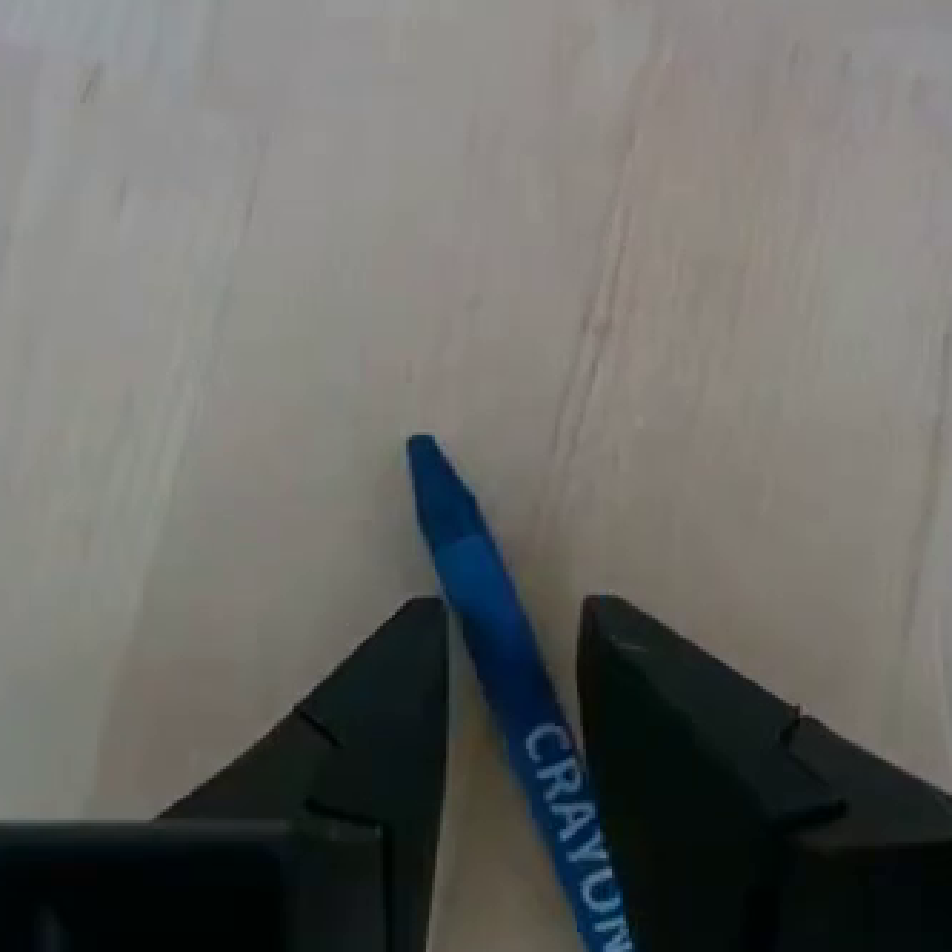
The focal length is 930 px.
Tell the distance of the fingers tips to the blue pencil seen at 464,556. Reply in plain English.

Straight-line range from the fingertips to the blue pencil seen at 464,556: 0.5 inches.

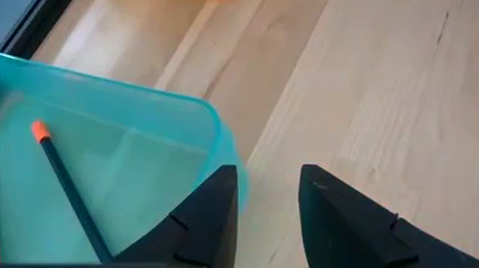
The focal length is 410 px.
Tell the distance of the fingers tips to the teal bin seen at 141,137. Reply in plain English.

Straight-line range from the fingertips to the teal bin seen at 141,137: 7.3 inches.

